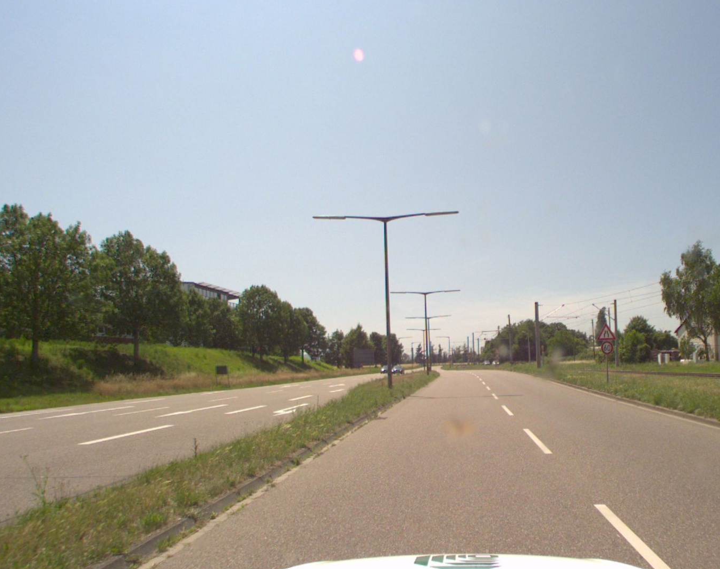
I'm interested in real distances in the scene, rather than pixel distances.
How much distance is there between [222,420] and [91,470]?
6.86 meters

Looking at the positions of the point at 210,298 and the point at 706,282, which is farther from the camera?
the point at 210,298

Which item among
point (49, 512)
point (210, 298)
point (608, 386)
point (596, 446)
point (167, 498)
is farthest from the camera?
point (210, 298)

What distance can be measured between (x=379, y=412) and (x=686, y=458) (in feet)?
32.2

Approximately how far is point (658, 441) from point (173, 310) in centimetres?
4239

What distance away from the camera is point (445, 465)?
23.1 feet

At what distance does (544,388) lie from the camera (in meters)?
22.7

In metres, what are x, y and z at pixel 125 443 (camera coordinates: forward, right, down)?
(10.88, -4.54, 3.19)

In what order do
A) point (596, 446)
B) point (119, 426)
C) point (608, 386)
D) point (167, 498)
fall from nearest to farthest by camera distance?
1. point (167, 498)
2. point (596, 446)
3. point (119, 426)
4. point (608, 386)

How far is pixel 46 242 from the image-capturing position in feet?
116

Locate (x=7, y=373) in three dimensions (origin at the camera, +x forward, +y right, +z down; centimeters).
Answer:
(3335, -1981, 537)

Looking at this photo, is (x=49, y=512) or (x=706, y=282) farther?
(x=706, y=282)

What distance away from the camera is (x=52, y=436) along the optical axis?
12897mm

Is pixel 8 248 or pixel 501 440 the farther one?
pixel 8 248

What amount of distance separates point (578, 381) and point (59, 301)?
33.6 meters

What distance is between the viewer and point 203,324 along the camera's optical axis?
72328mm

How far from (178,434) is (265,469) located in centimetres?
571

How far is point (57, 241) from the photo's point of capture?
36218mm

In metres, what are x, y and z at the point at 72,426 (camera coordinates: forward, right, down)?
(14.90, -7.47, 3.84)

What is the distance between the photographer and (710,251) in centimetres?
4770

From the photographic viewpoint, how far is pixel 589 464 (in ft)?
21.5

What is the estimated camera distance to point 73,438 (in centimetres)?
1213

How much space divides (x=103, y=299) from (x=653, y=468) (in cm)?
3807
